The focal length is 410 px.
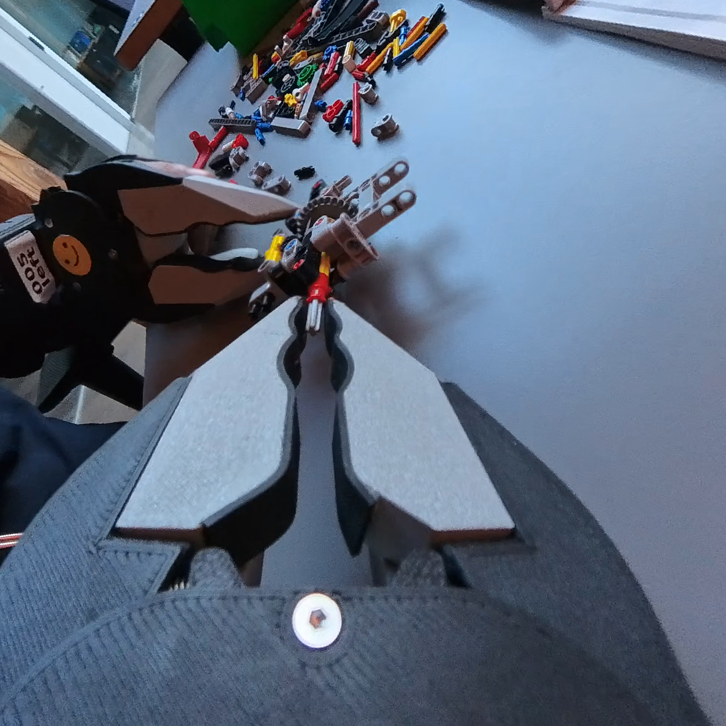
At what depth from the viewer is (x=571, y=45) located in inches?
7.29

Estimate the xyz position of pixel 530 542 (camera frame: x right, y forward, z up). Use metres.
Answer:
(0.025, 0.068, -0.027)

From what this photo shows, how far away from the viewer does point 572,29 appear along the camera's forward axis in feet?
0.620

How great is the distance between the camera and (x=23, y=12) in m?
3.857

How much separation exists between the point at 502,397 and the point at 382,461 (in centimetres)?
8.0

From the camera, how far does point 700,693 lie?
0.099 metres

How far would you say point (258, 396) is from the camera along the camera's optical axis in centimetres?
8.9

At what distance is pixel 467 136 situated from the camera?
200 mm

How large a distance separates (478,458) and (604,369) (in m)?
0.073

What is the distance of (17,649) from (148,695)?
0.79 inches

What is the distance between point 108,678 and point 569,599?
59 mm

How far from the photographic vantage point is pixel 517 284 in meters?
0.157

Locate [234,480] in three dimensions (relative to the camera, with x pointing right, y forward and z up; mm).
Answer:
(-23, 70, -21)

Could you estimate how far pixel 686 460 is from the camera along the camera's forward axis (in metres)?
0.114

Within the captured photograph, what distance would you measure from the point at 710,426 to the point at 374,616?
106mm

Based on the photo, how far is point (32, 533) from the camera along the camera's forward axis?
0.059m

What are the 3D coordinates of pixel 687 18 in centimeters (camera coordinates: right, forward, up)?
(11.3, 15.2, 12.2)

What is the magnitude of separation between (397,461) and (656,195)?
131mm
